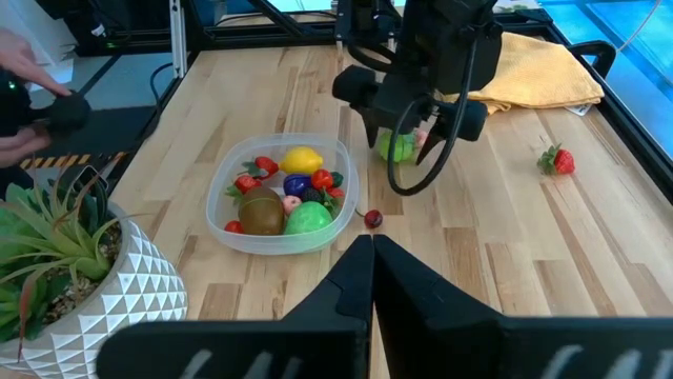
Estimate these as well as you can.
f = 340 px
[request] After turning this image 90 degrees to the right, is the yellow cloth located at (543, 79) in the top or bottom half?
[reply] bottom
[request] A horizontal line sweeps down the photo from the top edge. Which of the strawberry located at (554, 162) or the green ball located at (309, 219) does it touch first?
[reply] the strawberry
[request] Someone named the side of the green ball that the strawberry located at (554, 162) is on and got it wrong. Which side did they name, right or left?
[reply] left
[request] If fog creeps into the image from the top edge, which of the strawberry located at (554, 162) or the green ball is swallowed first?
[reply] the strawberry
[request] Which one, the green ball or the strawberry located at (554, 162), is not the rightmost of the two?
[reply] the green ball
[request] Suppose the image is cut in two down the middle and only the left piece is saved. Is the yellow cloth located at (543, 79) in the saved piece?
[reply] no
